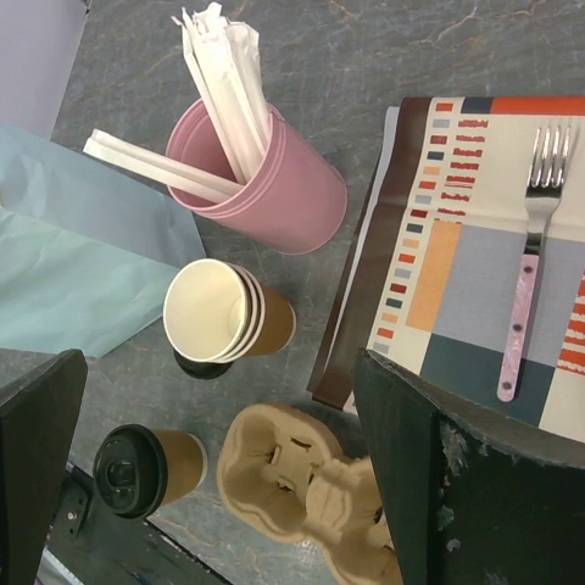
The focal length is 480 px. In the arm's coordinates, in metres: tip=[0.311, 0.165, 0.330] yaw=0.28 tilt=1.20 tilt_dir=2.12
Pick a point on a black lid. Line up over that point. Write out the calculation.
Black lid: at (131, 463)
Going straight down, the gripper lands at: (431, 392)
Gap right in the image ≈ -0.251 m
Gap up in the image ≈ -0.061 m
Image right, in the arm's axes = (cos(yaw), sin(yaw)) = (cos(0.28), sin(0.28)) = (0.961, 0.276)
Image up, in the arm's axes = (-sin(yaw), cos(yaw)) = (-0.276, 0.961)
Move = gap right · image right + gap up · image up = -0.251 · (0.961, 0.276) + (-0.061) · (-0.276, 0.961) = (-0.224, -0.128) m
New position = tip + move = (0.311, 0.165) + (-0.224, -0.128) = (0.087, 0.037) m
Length of the move = √((-0.224)² + (-0.128)²) = 0.258 m
Lined up to begin with (within 0.02 m)? 0.258 ≥ 0.02, so no
